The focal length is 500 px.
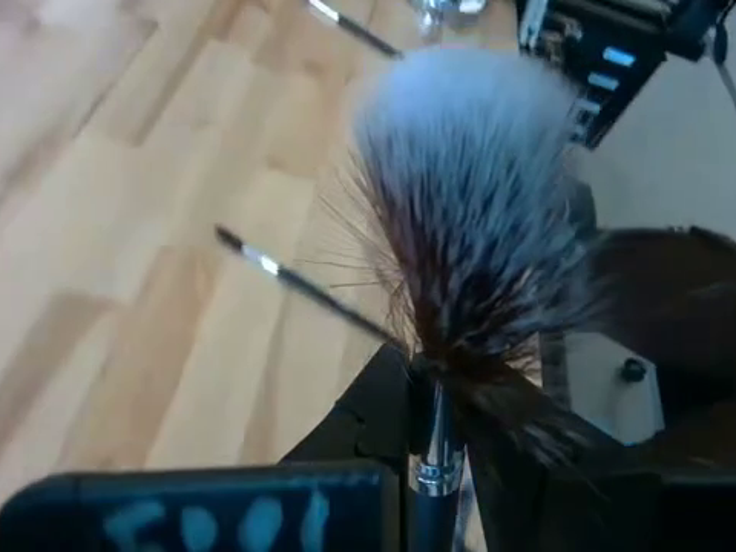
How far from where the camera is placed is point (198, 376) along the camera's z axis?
0.290 meters

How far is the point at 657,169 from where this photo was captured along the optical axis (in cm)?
190.1

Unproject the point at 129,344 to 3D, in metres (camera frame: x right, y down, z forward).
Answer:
(-0.137, 0.039, 0.292)

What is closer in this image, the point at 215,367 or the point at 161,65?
the point at 215,367

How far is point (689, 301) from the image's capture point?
674 mm

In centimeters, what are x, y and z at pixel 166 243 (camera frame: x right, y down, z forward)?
(-13.2, -2.2, 33.4)

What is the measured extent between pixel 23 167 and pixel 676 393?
32.38 inches

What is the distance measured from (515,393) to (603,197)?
6.154 ft

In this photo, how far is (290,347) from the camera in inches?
12.24

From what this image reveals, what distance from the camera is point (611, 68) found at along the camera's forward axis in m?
0.693

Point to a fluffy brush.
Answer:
(466, 183)

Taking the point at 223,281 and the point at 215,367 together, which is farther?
the point at 223,281

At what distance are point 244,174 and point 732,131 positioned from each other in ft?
8.617

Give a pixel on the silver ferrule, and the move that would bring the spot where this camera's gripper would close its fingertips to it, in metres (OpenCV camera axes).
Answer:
[431, 450], offset (-0.004, 0.012, -0.018)

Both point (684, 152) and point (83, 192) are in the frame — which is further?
point (684, 152)

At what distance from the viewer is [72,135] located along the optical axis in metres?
0.367

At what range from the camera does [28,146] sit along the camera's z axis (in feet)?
1.160

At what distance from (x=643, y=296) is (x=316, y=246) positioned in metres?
0.572

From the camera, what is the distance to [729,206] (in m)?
1.892
